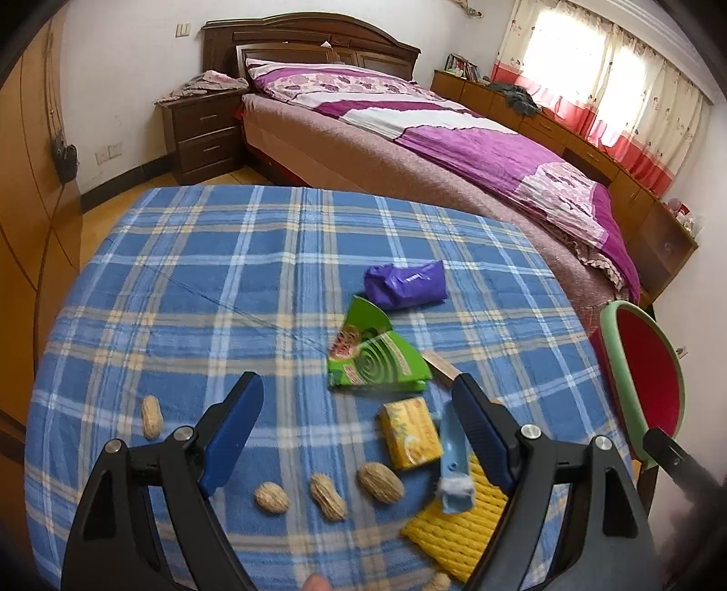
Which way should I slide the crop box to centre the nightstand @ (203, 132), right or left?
Left.
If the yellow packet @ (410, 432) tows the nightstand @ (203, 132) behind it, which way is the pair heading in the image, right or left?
Right.
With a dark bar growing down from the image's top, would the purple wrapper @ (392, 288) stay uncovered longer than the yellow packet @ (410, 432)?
No.
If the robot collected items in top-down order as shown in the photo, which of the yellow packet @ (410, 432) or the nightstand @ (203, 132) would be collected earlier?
The nightstand.
